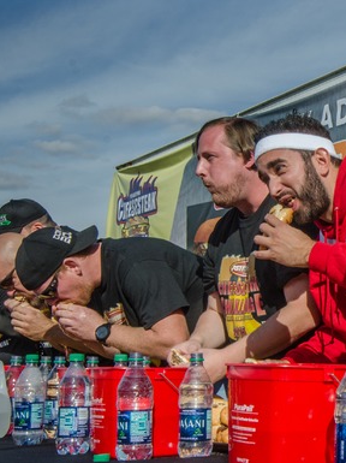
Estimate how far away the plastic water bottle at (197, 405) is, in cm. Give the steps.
Opposite edges: (195, 352), (195, 457)
Actual size ≈ 27.7 cm
Size in the image = 457 − 352 = 105 px
Focal length ≈ 770 px
Distance = focal length × actual size / size in the image = 770 × 27.7 / 105 = 203.1 cm
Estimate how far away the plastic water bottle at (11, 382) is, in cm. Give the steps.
Opposite edges: (22, 357), (9, 433)
Actual size ≈ 32.6 cm
Size in the image = √((22 − 9)² + (433 − 357)²) = 77 px
Distance = focal length × actual size / size in the image = 770 × 32.6 / 77 = 326.0 cm
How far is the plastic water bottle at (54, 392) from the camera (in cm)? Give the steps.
Opposite edges: (59, 355), (46, 438)
Actual size ≈ 30.0 cm
Size in the image = √((59 − 46)² + (438 − 355)²) = 84 px
Distance = focal length × actual size / size in the image = 770 × 30.0 / 84 = 275.0 cm
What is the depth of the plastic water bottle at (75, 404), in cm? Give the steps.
Opposite edges: (74, 353), (73, 455)
Actual size ≈ 30.2 cm
Size in the image = √((74 − 73)² + (455 − 353)²) = 102 px
Distance = focal length × actual size / size in the image = 770 × 30.2 / 102 = 228.0 cm
